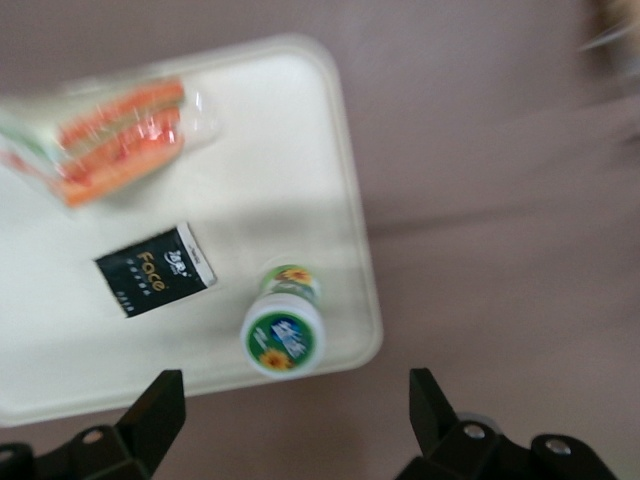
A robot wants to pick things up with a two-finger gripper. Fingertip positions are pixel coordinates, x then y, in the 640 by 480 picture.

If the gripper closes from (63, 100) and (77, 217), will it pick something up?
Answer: Yes

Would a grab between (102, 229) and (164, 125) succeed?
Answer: No

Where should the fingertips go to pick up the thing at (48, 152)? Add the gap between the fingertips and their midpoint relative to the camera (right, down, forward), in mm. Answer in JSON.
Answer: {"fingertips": [[55, 200], [119, 92]], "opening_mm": 76, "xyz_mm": [-138, -53, 221]}

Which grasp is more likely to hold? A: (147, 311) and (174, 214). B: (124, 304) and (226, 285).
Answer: B

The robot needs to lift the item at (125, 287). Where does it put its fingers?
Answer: [[140, 225], [169, 309]]

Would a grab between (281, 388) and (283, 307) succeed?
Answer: No

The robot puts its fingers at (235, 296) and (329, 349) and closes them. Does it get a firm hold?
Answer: Yes

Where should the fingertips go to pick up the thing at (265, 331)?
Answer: [[233, 311], [337, 330]]

